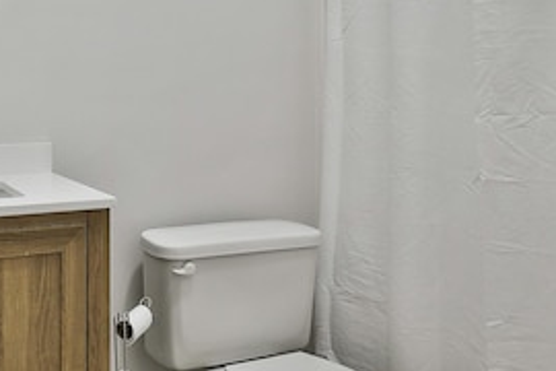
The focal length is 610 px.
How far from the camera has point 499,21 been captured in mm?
1505

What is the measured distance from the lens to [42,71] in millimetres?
1604

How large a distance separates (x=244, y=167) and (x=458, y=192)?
0.66 metres

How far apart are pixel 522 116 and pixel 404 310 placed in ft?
2.06

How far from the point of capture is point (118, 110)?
5.77 feet

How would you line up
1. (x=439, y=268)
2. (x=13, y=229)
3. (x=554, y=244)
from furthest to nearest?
(x=439, y=268)
(x=554, y=244)
(x=13, y=229)

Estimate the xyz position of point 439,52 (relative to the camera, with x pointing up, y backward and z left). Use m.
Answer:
(0.36, -1.71, -0.41)

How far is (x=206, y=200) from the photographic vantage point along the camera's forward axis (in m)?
1.98

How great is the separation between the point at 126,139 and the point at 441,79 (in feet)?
2.91

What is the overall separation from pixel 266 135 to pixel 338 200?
313mm

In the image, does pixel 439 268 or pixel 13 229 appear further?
pixel 439 268

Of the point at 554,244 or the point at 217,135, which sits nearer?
the point at 554,244

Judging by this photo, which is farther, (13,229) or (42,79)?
(42,79)

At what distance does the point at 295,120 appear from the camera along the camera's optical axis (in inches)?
85.3

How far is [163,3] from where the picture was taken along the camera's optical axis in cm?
181

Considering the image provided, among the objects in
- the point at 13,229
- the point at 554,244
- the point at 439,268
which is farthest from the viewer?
the point at 439,268

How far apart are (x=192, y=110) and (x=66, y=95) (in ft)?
1.37

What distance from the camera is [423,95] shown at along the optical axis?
177 cm

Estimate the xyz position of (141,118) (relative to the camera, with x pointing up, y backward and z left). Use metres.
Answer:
(0.20, -1.81, 0.42)

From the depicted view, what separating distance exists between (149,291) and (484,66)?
41.6 inches

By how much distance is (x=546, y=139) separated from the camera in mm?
1483

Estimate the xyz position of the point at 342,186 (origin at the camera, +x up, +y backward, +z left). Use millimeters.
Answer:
(5, -2056, -189)

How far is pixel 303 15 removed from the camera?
2143 mm
